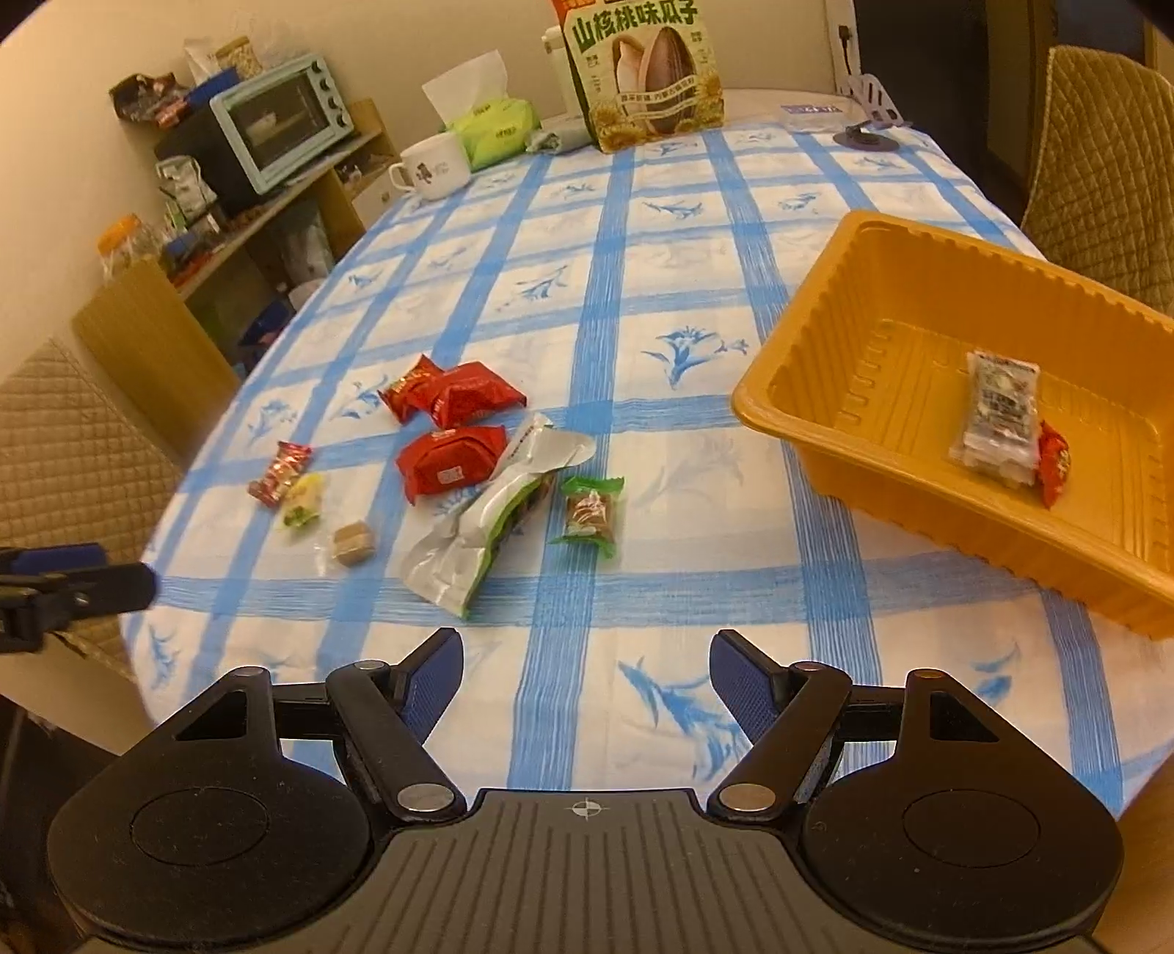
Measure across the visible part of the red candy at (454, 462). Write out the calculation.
Physical size ≈ 3.3 cm
Opposite edges: (445, 430), (462, 486)
Apparent size = √((462 − 445)² + (486 − 430)²) = 59 px
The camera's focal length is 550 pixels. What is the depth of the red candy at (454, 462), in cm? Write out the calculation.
Distance = focal length × physical size ÷ apparent size = 550 × 3.3 ÷ 59 = 30.8 cm
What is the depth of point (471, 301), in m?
0.443
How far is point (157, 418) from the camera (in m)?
0.943
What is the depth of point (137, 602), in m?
0.167
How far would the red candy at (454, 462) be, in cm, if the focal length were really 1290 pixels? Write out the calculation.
Distance = focal length × physical size ÷ apparent size = 1290 × 3.3 ÷ 59 = 72.2 cm
